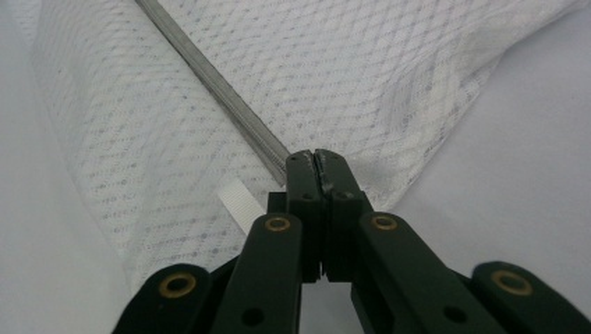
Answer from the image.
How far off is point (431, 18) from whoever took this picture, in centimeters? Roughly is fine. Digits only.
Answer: 13
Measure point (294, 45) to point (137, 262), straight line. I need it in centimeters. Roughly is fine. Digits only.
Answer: 11
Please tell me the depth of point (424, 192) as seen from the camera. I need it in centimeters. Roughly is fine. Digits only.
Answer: 11
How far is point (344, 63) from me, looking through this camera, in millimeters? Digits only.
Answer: 136
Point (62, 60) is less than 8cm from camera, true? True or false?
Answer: false
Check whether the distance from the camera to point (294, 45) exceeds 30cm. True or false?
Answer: false
